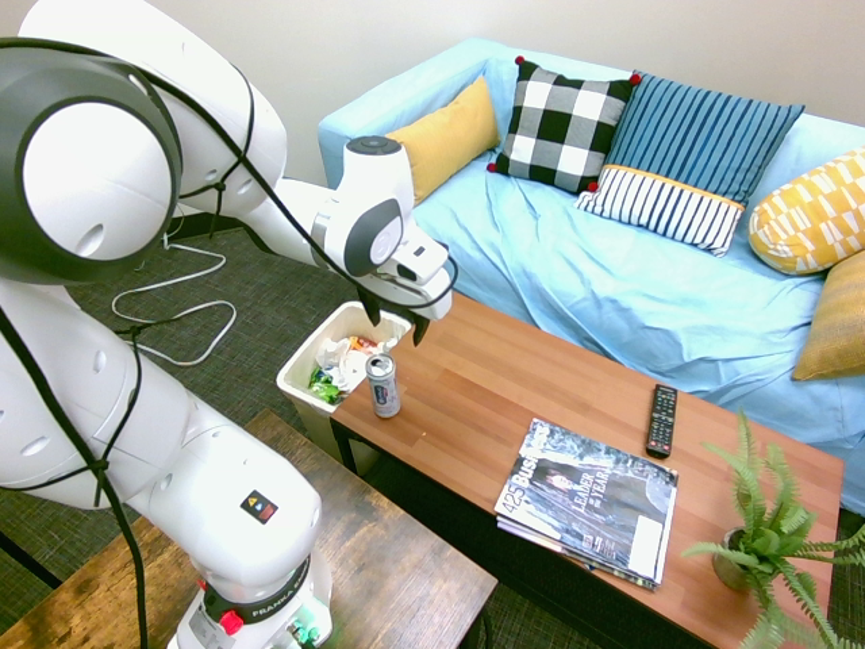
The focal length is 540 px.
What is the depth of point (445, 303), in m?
0.780
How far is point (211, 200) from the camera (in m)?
0.405
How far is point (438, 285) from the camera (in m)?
0.753
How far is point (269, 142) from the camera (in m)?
0.399
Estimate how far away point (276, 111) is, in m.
0.406
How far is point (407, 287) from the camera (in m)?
0.786
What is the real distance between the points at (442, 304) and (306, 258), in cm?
21.4
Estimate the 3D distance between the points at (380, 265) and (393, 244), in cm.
3.4
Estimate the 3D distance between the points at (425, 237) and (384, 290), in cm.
11.3
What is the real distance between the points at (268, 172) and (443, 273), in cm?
38.3
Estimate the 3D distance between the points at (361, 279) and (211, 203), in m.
0.435
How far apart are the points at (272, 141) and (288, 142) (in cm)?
2.3
